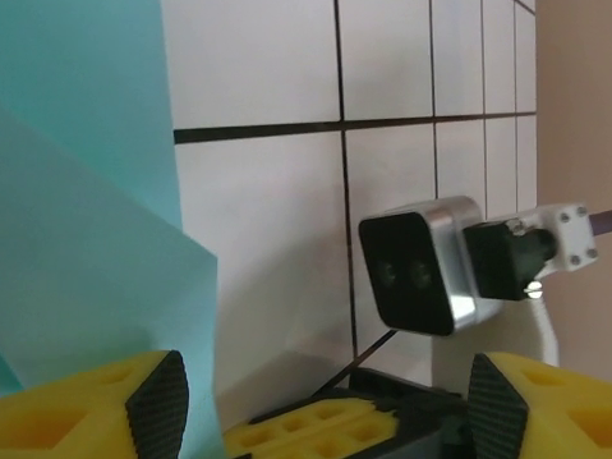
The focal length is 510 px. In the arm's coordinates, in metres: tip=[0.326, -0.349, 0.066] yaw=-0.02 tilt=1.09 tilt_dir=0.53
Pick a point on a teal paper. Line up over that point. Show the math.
Teal paper: at (77, 280)
Where the gripper would land: (139, 334)
Error right in the image ≈ -0.016 m
Error up in the image ≈ 0.015 m
Image right, in the arm's axes = (cos(yaw), sin(yaw)) = (cos(-0.02), sin(-0.02)) = (1.000, -0.020)
Image up, in the arm's axes = (-sin(yaw), cos(yaw)) = (0.020, 1.000)
Move = error right * image right + error up * image up = -0.016 * (1.000, -0.020) + 0.015 * (0.020, 1.000) = (-0.016, 0.015) m
Target = tip + move = (0.326, -0.349) + (-0.016, 0.015) = (0.310, -0.334) m
Distance to move = sqrt((-0.016)^2 + 0.015^2) = 0.022 m
Lined up before the move (within 0.02 m)? 0.022 >= 0.02, so no
